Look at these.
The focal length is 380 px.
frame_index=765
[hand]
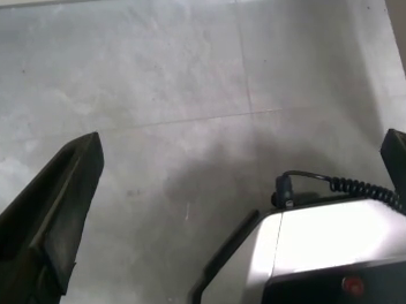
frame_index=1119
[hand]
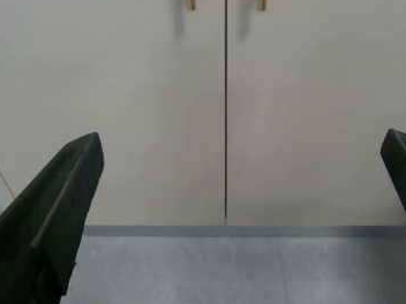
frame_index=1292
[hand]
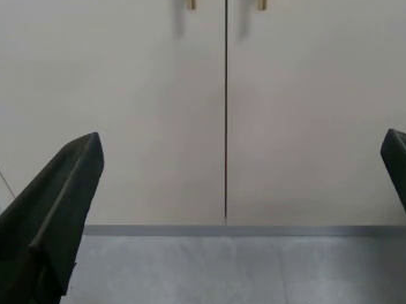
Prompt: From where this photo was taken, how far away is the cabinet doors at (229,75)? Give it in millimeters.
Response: 503

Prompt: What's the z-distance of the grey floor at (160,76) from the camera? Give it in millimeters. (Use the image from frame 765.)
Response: 760

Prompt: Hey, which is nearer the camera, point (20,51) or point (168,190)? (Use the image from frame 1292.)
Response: point (20,51)

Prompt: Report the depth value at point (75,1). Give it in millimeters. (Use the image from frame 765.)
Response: 747

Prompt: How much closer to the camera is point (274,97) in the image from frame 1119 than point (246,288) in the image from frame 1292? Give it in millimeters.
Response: 217

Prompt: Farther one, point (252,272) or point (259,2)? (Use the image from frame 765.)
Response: point (259,2)

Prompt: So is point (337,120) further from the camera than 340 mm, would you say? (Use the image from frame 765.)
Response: yes

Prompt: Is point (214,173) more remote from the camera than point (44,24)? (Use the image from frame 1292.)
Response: yes

